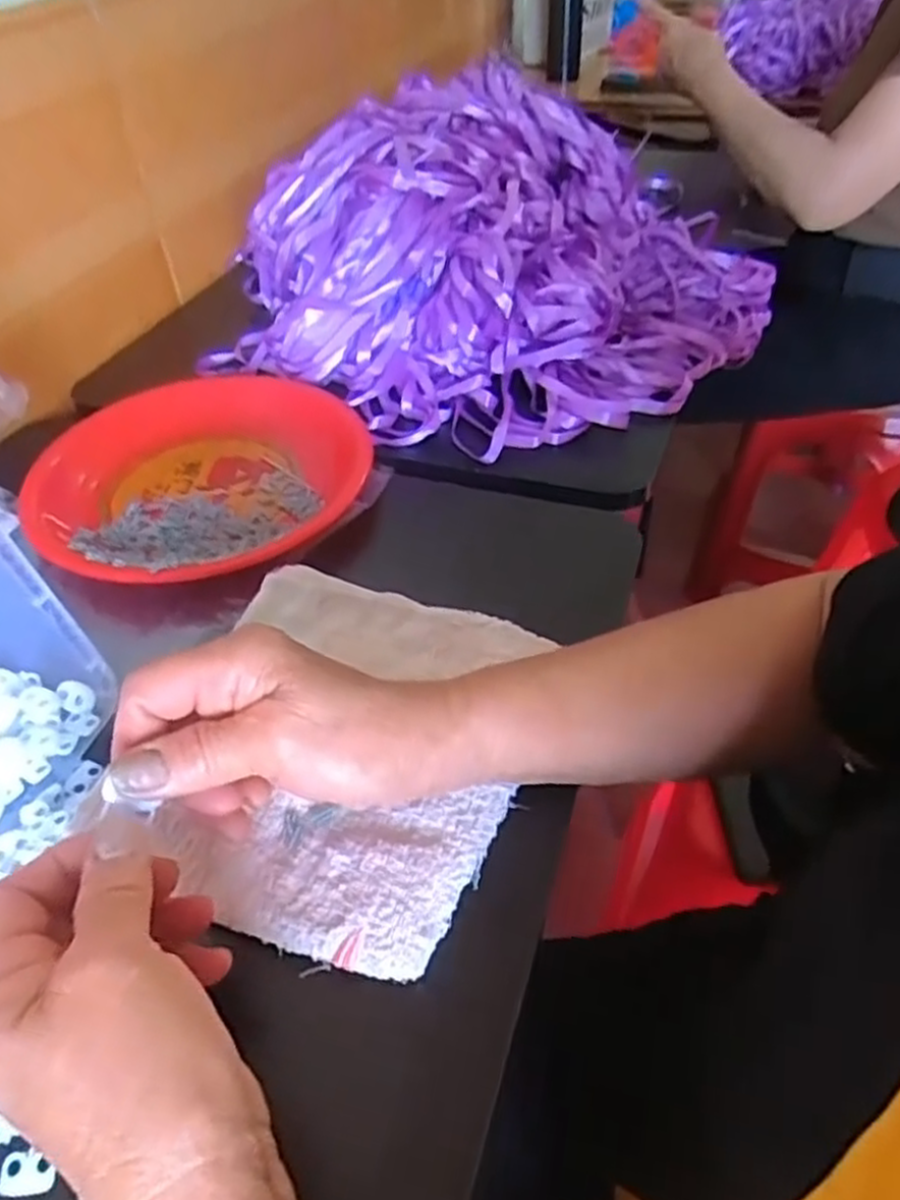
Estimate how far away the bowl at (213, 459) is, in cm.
54.9
